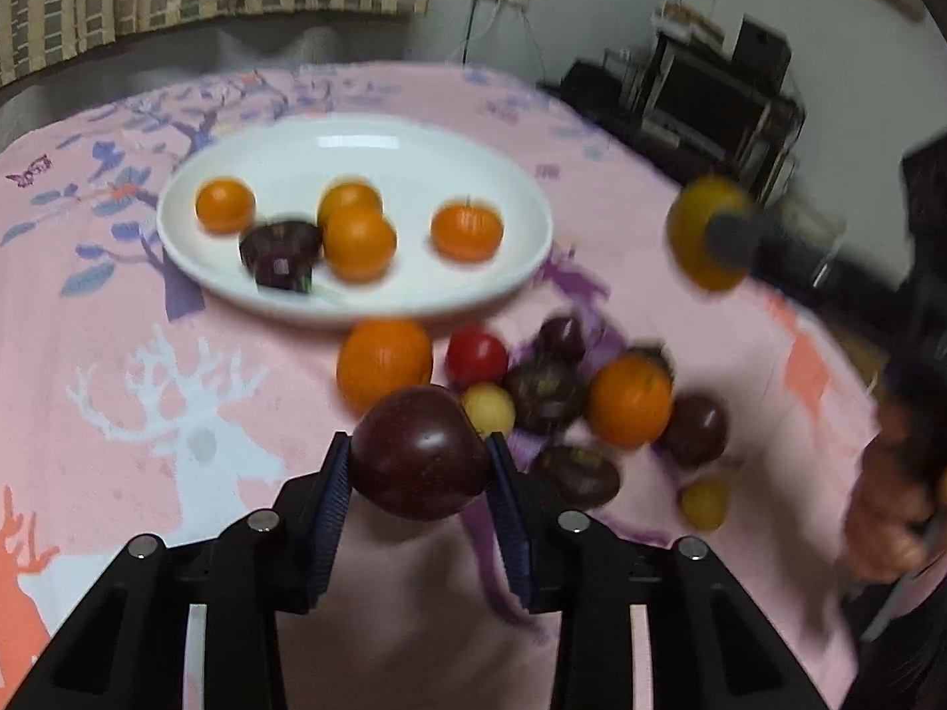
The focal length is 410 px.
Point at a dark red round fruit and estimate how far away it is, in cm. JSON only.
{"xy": [416, 452], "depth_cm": 10.3}
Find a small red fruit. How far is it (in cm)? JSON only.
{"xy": [476, 357], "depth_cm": 17.7}
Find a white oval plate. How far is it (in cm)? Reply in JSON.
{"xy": [357, 139], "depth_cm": 32.5}
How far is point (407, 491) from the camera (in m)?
0.102
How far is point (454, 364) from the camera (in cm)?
18.1
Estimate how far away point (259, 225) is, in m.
0.203
